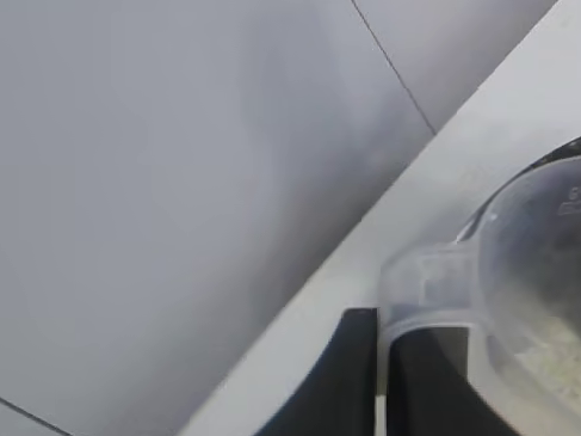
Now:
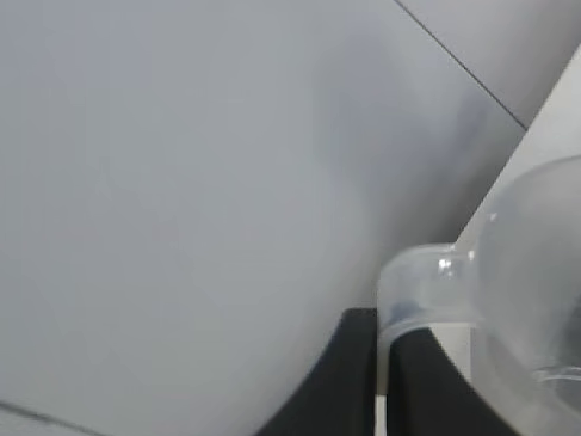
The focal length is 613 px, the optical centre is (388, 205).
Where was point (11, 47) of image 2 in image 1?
out of view
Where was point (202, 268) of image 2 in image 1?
[119, 220]
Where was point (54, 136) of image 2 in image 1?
out of view
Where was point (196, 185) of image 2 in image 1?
[120, 131]
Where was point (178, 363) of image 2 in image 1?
[85, 322]
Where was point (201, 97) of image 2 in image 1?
[132, 41]
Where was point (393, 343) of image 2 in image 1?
on the gripper
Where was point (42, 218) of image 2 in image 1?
out of view
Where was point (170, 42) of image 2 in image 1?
out of view
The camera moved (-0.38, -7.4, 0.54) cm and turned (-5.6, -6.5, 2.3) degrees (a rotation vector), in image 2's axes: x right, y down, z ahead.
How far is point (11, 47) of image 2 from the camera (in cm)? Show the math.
Same point in image 1: out of view, so can't triangulate
Estimated depth ≈ 35.8 cm
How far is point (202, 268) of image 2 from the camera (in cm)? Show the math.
Same point in image 1: (119, 220)
Lens distortion: small
With the camera's turn undone = (119, 220) rotated by (5.6, 6.5, -2.3) degrees = (198, 170)
Disparity in y = 170 - 268 = -98 px
Pixels from centre = 170 - 205 = -35 px
Depth = (focal length · move down - pixels from centre · move ahead) / disparity = (613 · (-7.4) - (-35) · 0.54) / (-98) = (-4536.2 - (-18.9)) / (-98) = -4517.3 / (-98) = 46.1 cm
